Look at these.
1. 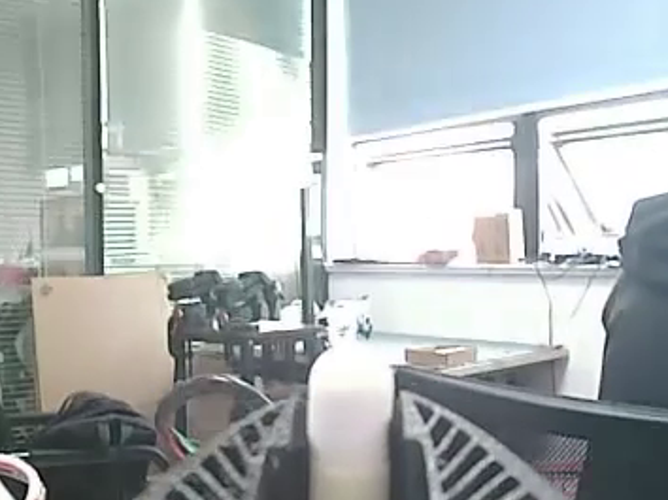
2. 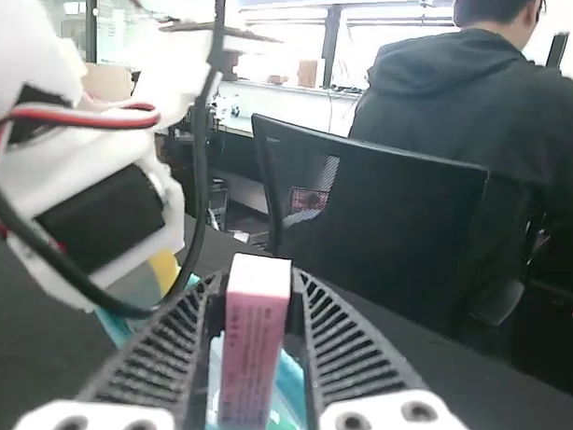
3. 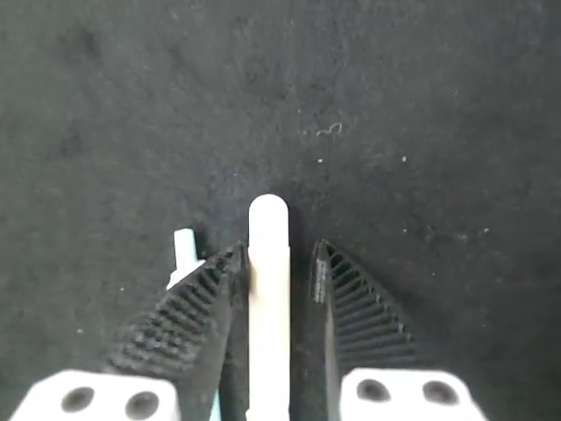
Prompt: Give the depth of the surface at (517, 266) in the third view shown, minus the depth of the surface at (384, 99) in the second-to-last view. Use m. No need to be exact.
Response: -0.7 metres

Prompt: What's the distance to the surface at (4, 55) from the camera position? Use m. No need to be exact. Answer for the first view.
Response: around 2.8 metres

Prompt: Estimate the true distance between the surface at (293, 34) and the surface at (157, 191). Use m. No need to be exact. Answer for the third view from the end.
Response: around 0.9 metres

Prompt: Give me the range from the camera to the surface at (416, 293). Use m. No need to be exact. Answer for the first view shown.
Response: around 3.2 metres

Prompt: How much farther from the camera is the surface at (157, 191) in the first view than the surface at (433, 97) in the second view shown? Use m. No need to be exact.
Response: 2.3 metres

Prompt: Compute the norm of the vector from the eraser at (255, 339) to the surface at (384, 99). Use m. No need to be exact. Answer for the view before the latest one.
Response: around 0.8 metres

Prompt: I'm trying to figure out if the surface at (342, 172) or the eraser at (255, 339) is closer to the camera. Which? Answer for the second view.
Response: the eraser at (255, 339)

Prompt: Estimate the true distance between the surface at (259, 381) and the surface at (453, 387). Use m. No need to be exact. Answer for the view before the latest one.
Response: around 0.3 metres

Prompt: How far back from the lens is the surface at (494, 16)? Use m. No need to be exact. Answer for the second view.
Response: around 0.8 metres

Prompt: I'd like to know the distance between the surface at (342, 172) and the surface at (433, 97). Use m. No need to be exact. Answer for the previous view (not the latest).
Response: around 0.2 metres

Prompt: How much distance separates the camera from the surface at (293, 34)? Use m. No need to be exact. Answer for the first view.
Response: around 3.4 metres

